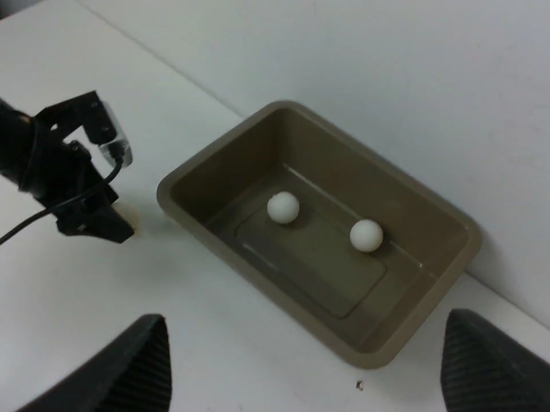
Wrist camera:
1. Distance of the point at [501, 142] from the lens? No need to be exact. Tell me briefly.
Approximately 50 centimeters.
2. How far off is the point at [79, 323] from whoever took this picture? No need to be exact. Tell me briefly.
I'd estimate 57 centimeters.
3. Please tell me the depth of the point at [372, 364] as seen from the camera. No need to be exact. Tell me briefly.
47 centimeters.
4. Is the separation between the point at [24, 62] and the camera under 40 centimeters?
No.
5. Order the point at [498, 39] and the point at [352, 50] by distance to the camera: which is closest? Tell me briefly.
It's the point at [498, 39].
